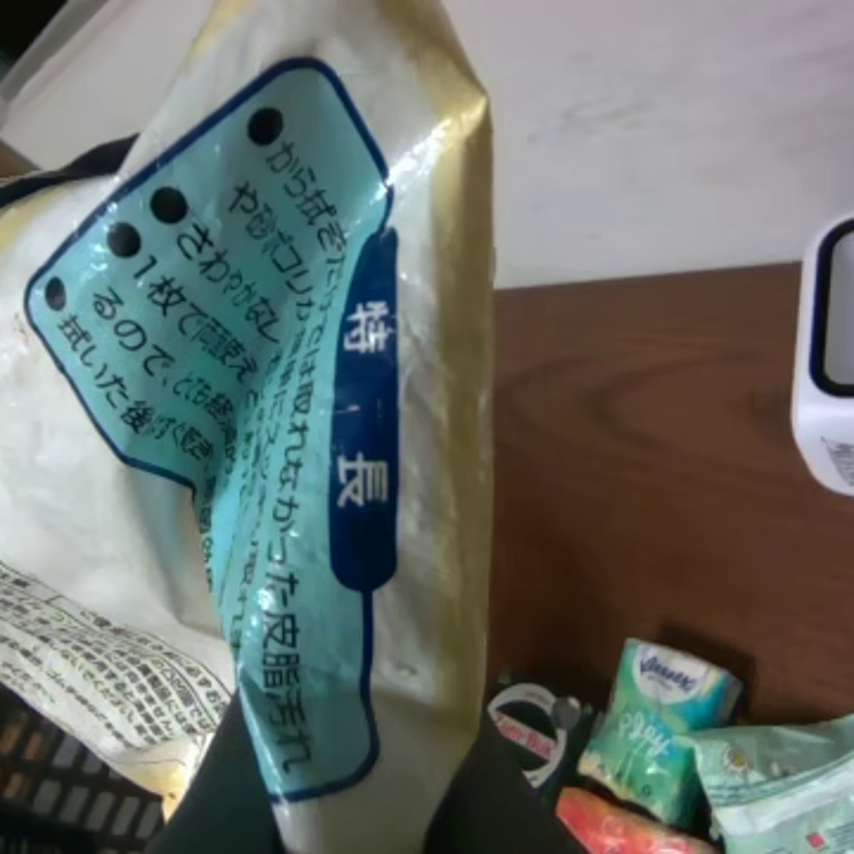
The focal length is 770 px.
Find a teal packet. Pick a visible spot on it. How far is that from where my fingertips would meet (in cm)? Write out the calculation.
Where the fingertips would meet: pixel (328, 706), depth ≈ 9.5 cm
Teal packet: pixel (677, 691), depth ≈ 36.6 cm
Forward = object depth − fingertip depth = 36.6 − 9.5 = 27.1 cm
Right of the fingertips ≈ 16.6 cm
Down from the fingertips ≈ 9.3 cm
Distance = √(forward² + right² + down²) = √(27.1² + 16.6² + 9.3²) = 33.1 cm
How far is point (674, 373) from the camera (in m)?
0.49
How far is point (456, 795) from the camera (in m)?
0.06
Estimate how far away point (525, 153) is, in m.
0.49
